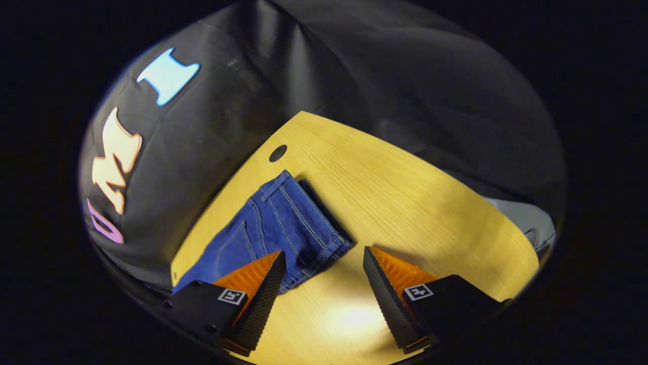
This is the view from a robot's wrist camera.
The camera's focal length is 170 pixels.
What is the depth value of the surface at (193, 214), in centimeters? The surface at (193, 214) sits about 43.8 cm away.
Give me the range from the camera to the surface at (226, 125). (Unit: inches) It's roughly 14.3 in from the lens.
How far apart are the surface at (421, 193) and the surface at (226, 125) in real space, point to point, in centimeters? Around 47.6 cm.
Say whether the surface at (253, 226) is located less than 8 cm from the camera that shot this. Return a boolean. False
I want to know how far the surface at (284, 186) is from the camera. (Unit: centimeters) It's 20.1 cm away.
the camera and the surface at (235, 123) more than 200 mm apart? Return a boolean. True
